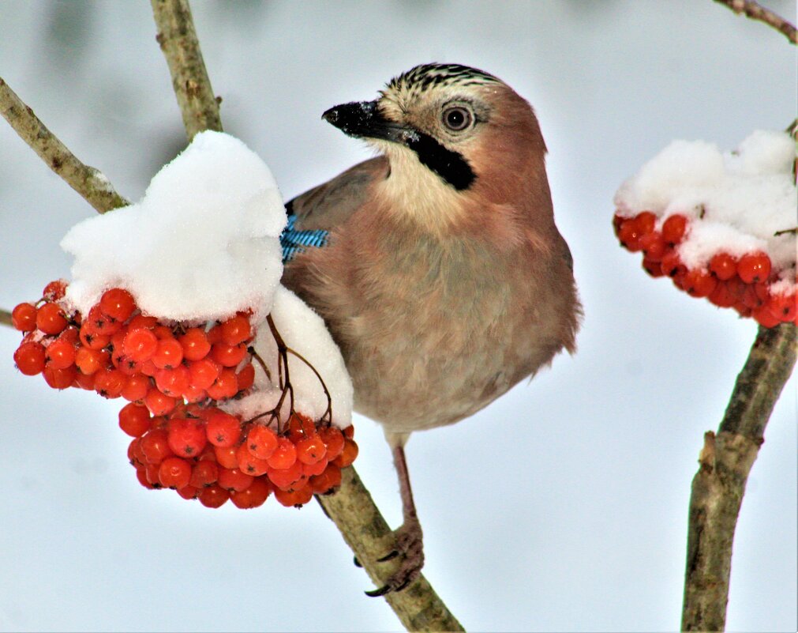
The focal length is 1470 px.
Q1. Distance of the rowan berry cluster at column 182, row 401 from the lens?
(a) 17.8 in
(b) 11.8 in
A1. (a) 17.8 in

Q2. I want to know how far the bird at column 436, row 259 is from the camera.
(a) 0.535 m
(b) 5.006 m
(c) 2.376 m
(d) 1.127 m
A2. (a) 0.535 m

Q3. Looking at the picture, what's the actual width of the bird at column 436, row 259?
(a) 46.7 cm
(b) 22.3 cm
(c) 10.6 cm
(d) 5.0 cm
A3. (c) 10.6 cm

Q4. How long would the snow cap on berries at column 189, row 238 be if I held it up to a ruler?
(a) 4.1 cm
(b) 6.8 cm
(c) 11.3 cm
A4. (b) 6.8 cm

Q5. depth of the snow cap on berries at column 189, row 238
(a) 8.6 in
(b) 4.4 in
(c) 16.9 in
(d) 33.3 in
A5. (c) 16.9 in

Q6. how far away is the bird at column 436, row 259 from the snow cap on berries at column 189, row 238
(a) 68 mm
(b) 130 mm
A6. (b) 130 mm

